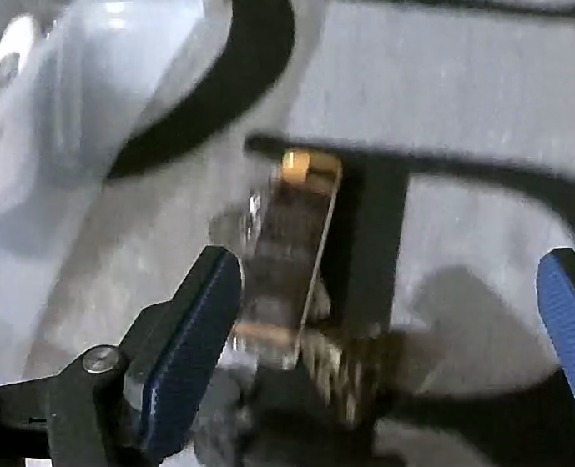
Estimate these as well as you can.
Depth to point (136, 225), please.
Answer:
The depth is 20.6 cm.
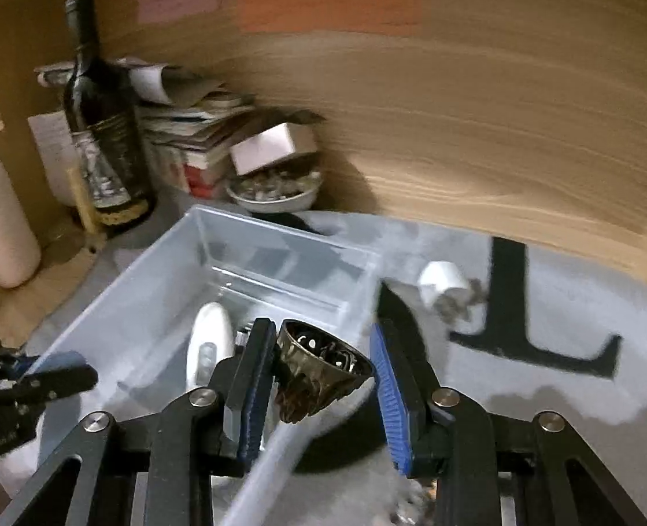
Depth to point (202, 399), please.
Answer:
The depth is 7.7 cm.
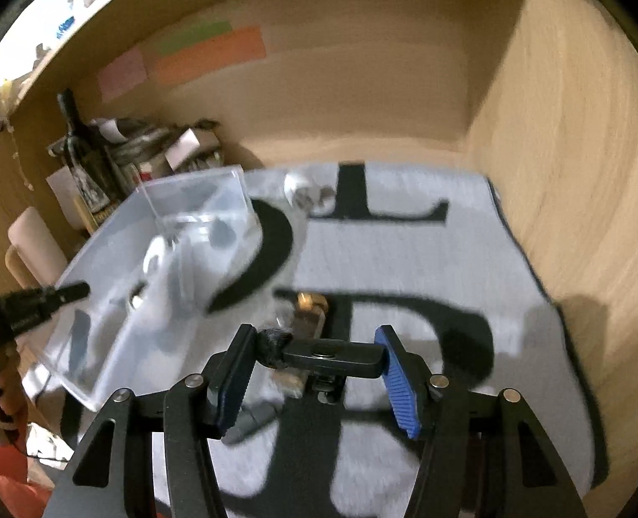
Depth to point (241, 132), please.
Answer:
The depth is 40.6 cm.
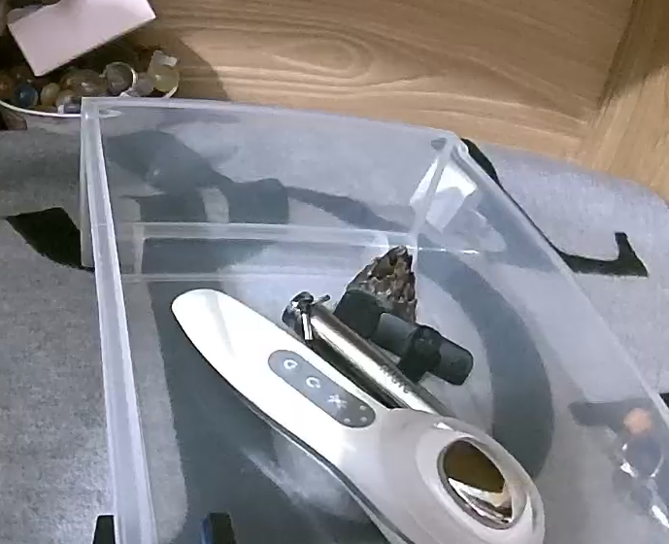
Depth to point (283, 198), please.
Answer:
The depth is 25.8 cm.
